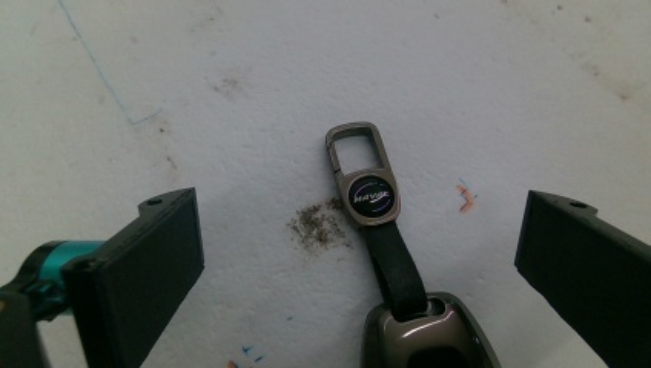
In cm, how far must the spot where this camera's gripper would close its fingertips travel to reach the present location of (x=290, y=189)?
2.7

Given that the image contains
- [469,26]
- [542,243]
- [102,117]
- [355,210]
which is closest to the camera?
[542,243]

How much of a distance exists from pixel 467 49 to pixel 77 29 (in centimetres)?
18.2

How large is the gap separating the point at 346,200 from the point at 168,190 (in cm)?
6.7

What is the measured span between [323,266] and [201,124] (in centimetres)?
7.5

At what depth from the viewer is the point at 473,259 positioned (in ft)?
0.387

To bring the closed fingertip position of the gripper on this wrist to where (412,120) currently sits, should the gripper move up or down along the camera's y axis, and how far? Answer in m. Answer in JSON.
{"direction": "up", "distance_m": 0.034}

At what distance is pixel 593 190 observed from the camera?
0.129 metres

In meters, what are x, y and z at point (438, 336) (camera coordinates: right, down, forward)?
(0.031, 0.042, 0.092)

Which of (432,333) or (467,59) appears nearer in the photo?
(432,333)

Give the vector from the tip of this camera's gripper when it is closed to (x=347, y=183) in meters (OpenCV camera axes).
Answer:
(-0.002, -0.008, 0.006)

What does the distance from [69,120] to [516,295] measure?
0.604 ft

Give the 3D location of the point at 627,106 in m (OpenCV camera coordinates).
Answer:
(0.131, -0.034, 0.144)

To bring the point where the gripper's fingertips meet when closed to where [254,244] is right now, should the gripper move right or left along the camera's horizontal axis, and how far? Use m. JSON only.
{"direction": "left", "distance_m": 0.035}

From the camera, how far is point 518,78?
14.8 centimetres

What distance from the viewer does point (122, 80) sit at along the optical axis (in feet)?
0.473

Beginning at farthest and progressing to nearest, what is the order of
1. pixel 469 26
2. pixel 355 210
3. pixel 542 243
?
1. pixel 469 26
2. pixel 355 210
3. pixel 542 243

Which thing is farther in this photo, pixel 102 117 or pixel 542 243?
pixel 102 117

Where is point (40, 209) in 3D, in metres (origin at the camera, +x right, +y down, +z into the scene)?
(-0.105, 0.009, 0.122)

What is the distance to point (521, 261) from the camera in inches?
3.70

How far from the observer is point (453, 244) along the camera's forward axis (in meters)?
0.120

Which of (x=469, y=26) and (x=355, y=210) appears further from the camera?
(x=469, y=26)

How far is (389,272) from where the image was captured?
4.07 inches

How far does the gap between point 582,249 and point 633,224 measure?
0.251 ft

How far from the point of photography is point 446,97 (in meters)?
0.144

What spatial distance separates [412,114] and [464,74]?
0.033 m

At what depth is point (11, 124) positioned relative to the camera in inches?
5.31
